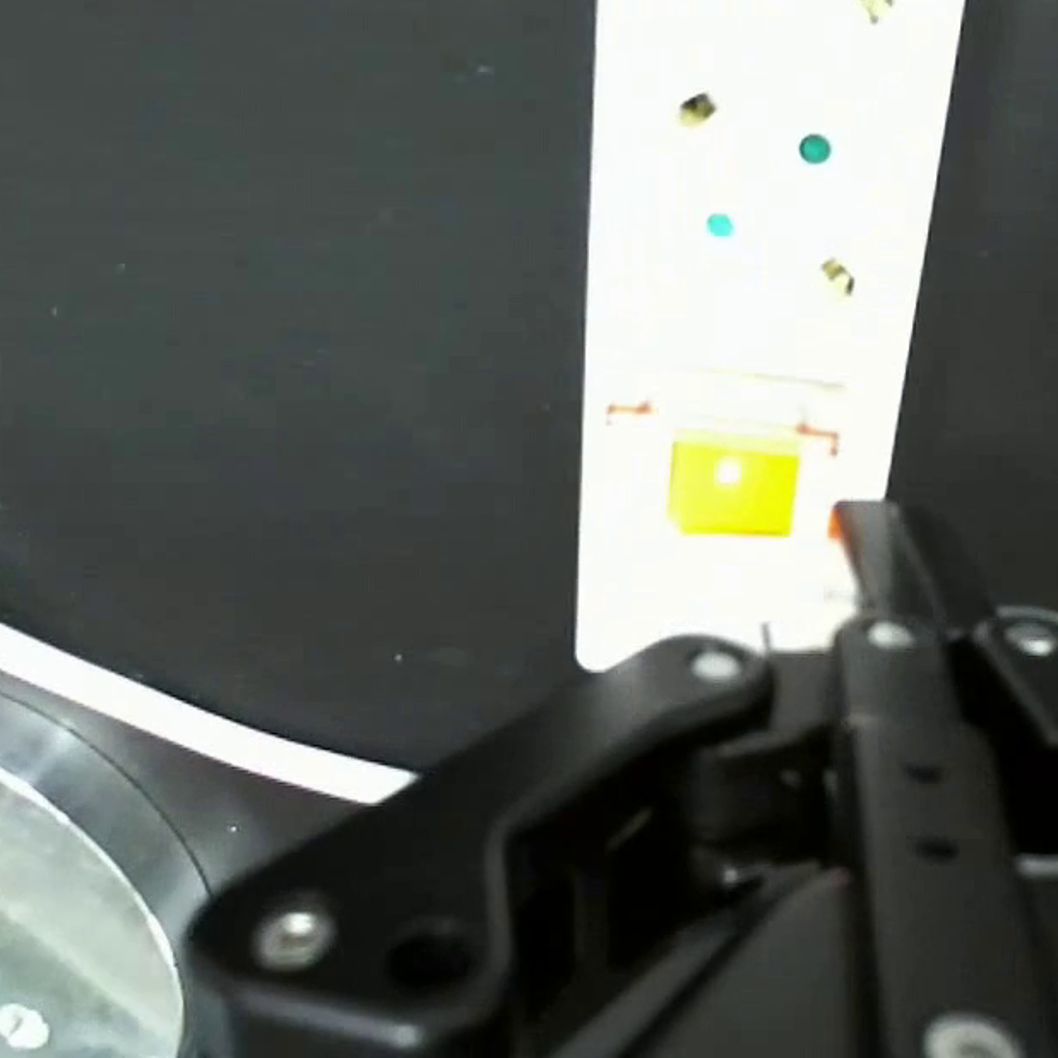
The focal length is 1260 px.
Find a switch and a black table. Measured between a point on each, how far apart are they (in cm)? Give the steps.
Switch: pixel (735, 488), depth ≈ 20.4 cm
Black table: pixel (249, 255), depth ≈ 24.2 cm
Offset across the image ≈ 10.2 cm
Depth offset = 24.2 − 20.4 = 3.8 cm
Total distance = √(offset across the image² + depth offset²) = √(10.2² + 3.8²) = 10.9 cm
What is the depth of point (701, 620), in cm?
21.4
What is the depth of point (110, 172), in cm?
24.0
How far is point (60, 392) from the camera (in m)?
0.265
